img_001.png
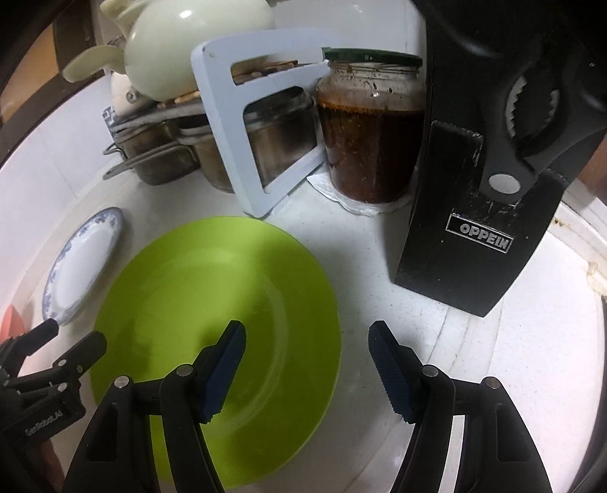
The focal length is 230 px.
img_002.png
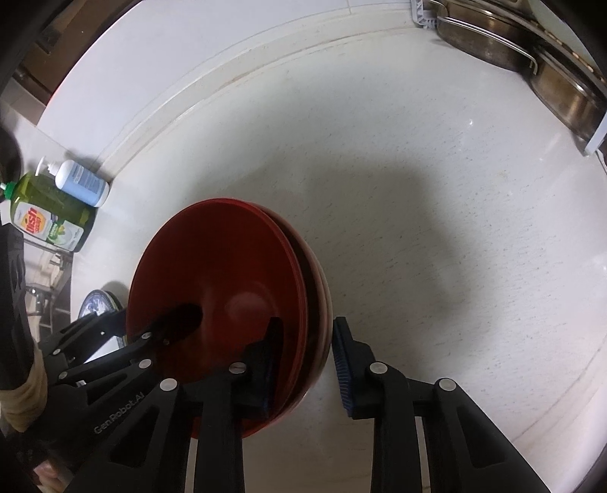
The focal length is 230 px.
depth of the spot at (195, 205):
12cm
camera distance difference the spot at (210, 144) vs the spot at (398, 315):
11cm
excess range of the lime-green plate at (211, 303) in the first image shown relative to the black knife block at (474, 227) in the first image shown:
7cm
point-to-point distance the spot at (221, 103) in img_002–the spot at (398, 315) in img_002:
37cm
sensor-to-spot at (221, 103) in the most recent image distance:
28cm
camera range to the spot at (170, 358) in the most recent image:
13cm
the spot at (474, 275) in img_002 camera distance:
14cm
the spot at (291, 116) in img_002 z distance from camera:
23cm
